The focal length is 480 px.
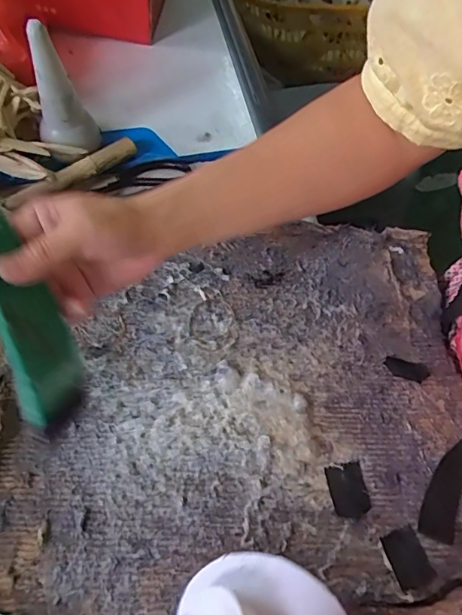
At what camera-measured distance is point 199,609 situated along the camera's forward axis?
0.29 m

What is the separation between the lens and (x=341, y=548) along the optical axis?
1.180ft

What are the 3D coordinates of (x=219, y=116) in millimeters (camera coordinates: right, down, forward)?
(-15, -246, 611)

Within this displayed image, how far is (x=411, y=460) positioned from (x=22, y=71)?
598mm

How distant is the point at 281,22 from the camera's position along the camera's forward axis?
1436mm

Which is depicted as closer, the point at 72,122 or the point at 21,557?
the point at 21,557

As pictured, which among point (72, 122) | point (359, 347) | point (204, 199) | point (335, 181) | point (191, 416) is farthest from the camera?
point (72, 122)

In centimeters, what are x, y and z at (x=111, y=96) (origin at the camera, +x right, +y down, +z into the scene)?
(-15.9, -28.2, 63.6)

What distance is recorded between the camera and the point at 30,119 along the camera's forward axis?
0.57m

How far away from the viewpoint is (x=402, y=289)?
18.57 inches

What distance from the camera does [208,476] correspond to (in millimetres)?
381

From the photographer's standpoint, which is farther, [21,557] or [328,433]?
[328,433]

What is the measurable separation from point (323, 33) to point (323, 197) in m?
1.37

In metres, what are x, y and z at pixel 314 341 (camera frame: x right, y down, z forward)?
(0.078, 0.032, 0.443)

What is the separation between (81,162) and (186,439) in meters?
0.33

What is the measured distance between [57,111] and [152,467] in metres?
0.38

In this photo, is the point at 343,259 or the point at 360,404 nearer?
the point at 360,404

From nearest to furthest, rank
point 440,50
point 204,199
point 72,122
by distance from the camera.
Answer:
1. point 440,50
2. point 204,199
3. point 72,122

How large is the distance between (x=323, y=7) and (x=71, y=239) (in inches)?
54.64

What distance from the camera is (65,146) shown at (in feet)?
1.75

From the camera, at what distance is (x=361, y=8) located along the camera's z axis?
141.4 cm

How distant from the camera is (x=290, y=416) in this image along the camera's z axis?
404mm

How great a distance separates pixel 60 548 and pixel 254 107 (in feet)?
1.77
